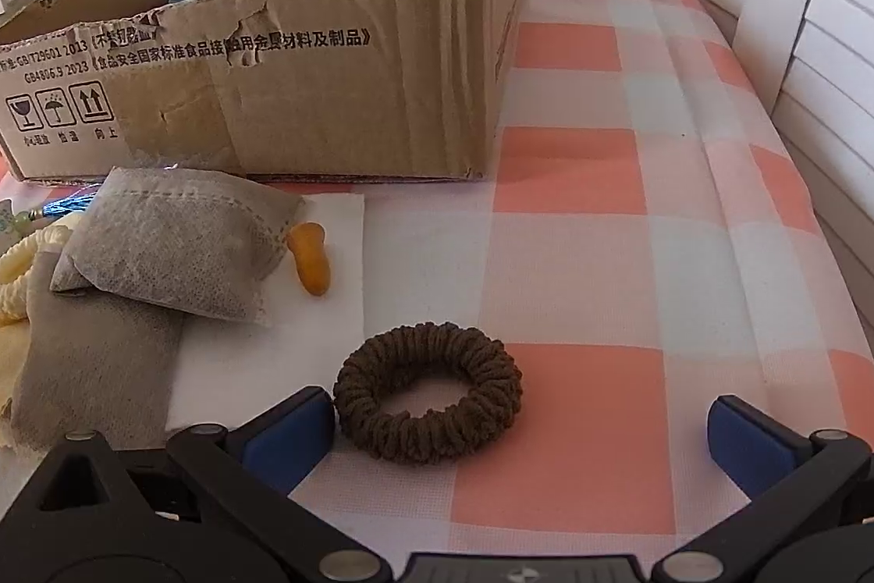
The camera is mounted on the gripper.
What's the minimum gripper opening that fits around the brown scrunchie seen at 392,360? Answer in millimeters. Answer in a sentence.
The real width of the brown scrunchie seen at 392,360 is roughly 48 mm.
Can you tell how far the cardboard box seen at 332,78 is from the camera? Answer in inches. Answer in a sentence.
In camera coordinates, the cardboard box seen at 332,78 has a depth of 7.0 in.
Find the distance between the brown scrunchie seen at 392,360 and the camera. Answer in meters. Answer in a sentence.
From the lens, the brown scrunchie seen at 392,360 is about 0.152 m away.
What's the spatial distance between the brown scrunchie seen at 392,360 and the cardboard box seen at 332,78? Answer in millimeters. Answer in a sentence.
The direct distance between the brown scrunchie seen at 392,360 and the cardboard box seen at 332,78 works out to 95 mm.
